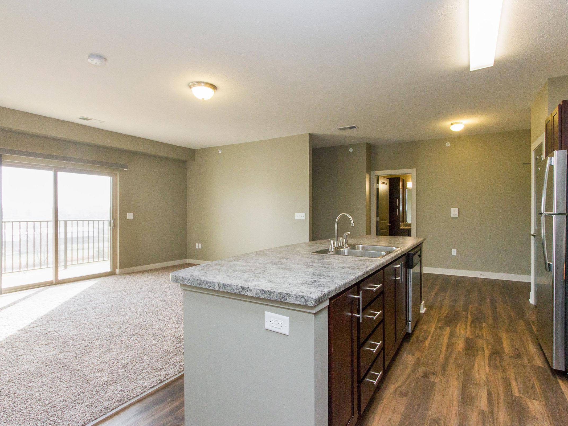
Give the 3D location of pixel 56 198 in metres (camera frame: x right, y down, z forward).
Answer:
(-3.71, -0.24, 4.98)

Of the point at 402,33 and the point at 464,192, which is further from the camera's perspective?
the point at 464,192

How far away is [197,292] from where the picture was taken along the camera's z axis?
1.50 metres

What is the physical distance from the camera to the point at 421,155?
5.87 m

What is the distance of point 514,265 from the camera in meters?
5.05

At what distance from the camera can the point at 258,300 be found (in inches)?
51.8

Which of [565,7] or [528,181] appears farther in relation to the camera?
[528,181]

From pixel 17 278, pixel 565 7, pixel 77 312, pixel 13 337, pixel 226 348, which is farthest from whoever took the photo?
pixel 17 278

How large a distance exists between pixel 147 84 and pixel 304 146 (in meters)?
2.79

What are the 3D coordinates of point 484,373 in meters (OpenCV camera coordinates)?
(1.50, 1.20, 2.17)

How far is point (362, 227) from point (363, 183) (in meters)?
0.91

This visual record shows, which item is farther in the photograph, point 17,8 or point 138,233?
point 138,233

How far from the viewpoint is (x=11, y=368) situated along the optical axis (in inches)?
92.4

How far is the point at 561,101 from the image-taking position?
272 centimetres

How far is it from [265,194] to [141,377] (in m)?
4.06

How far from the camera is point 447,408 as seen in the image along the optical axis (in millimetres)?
1793

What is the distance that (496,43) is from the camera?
7.78ft

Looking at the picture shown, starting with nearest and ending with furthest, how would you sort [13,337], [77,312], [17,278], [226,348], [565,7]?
[226,348], [565,7], [13,337], [77,312], [17,278]

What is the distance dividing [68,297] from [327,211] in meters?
4.75

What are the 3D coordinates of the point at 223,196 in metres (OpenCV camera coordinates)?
(-1.31, -0.35, 6.48)

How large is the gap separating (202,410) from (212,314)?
0.50m

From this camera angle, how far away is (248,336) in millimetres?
1345

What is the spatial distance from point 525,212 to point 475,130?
5.43 ft
